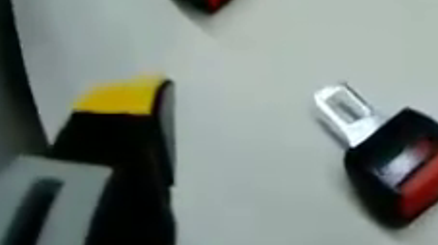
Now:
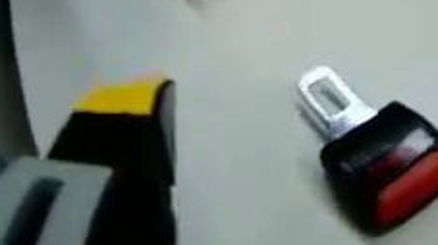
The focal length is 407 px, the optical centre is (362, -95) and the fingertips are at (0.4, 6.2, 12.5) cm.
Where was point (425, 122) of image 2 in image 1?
[435, 124]
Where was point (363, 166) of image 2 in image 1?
[382, 166]
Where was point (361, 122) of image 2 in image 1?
[377, 129]
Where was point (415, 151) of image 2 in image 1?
[429, 149]
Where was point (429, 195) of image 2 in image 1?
out of view
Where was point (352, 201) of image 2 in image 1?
[373, 199]
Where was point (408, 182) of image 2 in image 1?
[424, 177]
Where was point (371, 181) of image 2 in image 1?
[390, 178]
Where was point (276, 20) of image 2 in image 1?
[287, 41]
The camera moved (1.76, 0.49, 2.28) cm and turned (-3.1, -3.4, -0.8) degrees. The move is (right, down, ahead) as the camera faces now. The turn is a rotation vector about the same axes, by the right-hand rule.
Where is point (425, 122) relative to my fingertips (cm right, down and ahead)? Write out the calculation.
Same point in image 1: (435, 124)
Lens distortion: too large to triangulate
Estimated depth ≈ 15.4 cm
Right of the camera ≈ 2.7 cm
Down from the camera ≈ 9.2 cm
From the fingertips = (right, down, depth) − fingertips = (2.7, 9.2, 15.4) − (0.4, 6.2, 12.5) = (2.3, 3.0, 2.9) cm
Between the fingers? no
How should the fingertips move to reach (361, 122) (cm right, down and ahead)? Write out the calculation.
Same point in image 1: (377, 129)
Lens distortion: significant, but it mostly cancels in the depth
Without the rotation = (377, 129) rotated by (3.1, 3.4, 0.8) degrees = (398, 102)
Disparity in x = 398 − 361 = 37 px
Pixels from centre = 398 − 362 = 36 px
Depth = (focal length × move right − pixels from centre × move ahead) ÷ disparity = (407 × 1.76 − 36 × 2.28) ÷ 37 = (716.32 − 82.08) ÷ 37 = 634.24 ÷ 37 = 17.1 cm
Right of the camera ≈ 0.0 cm
Down from the camera ≈ 10.1 cm
From the fingertips = (right, down, depth) − fingertips = (0.0, 10.1, 17.1) − (0.4, 6.2, 12.5) = (-0.4, 3.9, 4.6) cm
Between the fingers? no
